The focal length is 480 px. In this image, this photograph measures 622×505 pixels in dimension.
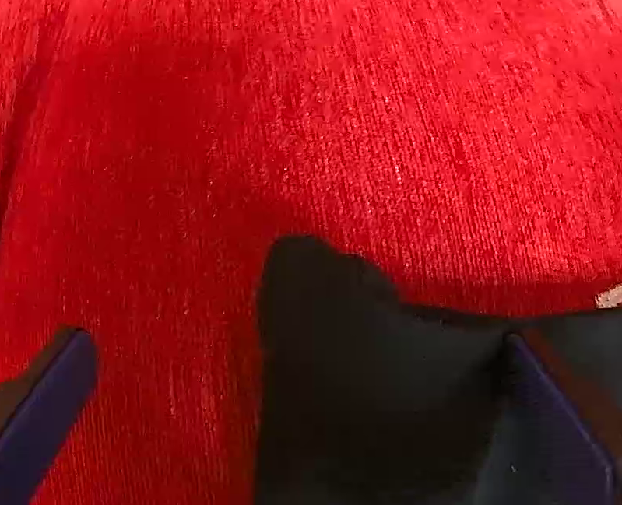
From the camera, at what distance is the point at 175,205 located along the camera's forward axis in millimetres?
144

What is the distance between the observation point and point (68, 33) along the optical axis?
0.17 metres

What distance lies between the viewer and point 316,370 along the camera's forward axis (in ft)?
0.38

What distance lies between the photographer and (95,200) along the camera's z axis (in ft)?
0.48

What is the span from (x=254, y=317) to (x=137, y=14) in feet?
0.42

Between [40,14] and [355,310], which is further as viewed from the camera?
[40,14]

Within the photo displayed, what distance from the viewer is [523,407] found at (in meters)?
0.10

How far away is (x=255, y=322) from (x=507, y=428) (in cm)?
7.4

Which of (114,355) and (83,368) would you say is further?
(114,355)

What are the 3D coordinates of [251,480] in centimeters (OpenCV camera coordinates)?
(-1.6, 6.6, 12.6)

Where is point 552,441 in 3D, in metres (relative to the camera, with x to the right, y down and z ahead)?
(0.049, 0.040, 0.085)

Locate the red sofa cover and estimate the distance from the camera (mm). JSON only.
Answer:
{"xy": [290, 49], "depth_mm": 159}

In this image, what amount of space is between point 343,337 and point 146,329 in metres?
0.06

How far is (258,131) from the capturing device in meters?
0.15

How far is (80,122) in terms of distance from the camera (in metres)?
0.16

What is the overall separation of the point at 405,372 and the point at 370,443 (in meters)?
0.02

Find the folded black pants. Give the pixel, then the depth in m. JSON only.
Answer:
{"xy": [416, 453], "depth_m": 0.114}

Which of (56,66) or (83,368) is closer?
(83,368)

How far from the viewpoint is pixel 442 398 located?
115mm
